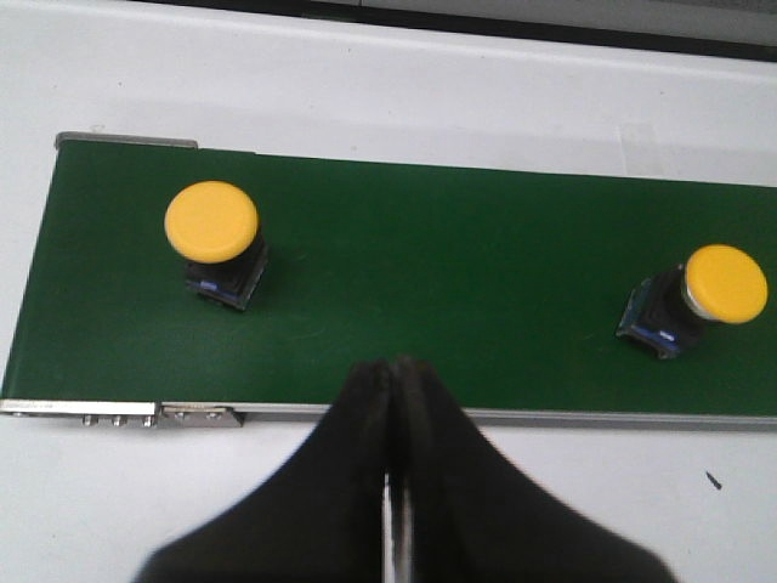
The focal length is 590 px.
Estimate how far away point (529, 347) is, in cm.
33.1
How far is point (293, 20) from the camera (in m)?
0.475
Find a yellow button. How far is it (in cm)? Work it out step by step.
Location: (211, 219)
Edge pixels: (180, 253), (242, 191)
Apparent span = √((242 - 180)² + (253 - 191)²) = 88 px
True span ≈ 3.8 cm
Distance from the camera = focal length × true span / apparent span = 590 × 3.8 / 88 = 25.5 cm
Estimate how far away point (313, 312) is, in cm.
32.4
